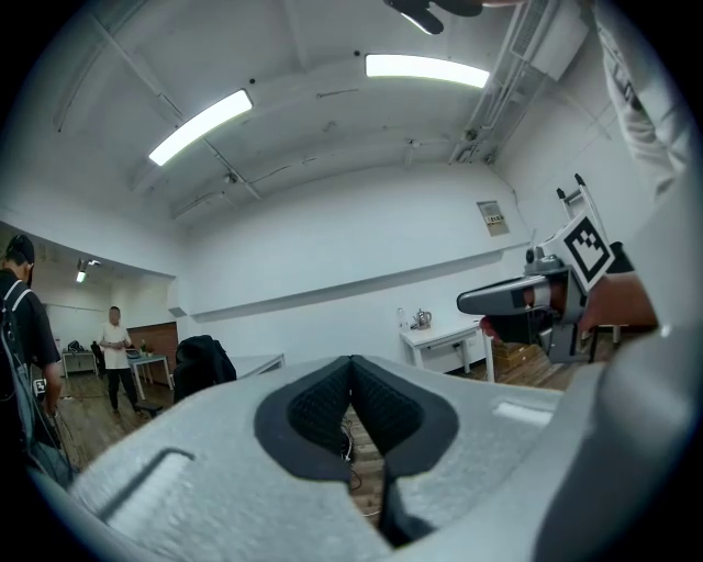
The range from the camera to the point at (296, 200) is 2239 millimetres.
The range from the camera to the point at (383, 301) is 2033 millimetres.
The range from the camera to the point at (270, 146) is 1715 millimetres.
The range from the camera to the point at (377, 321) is 1999 millimetres.
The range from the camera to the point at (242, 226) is 2253 millimetres.
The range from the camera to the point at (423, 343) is 1358 millimetres.
